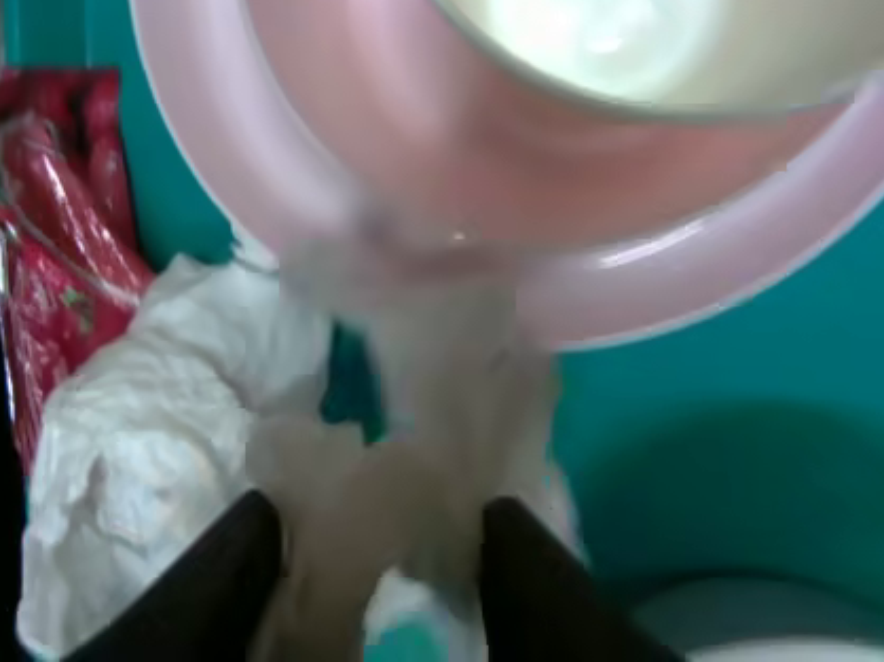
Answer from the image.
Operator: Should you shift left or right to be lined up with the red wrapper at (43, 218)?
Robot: left
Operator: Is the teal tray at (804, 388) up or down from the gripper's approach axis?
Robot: down
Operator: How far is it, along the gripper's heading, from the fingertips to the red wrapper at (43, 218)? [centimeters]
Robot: 8.6 cm
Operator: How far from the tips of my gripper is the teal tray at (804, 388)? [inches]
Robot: 4.7 in
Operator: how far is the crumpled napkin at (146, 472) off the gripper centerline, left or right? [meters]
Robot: 0.045 m to the left
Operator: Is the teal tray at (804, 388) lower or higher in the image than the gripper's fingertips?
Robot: higher
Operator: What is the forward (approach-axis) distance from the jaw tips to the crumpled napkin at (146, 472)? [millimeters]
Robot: 33 mm
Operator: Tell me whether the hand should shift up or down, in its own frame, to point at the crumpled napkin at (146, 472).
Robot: down
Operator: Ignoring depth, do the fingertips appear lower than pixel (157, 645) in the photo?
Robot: no
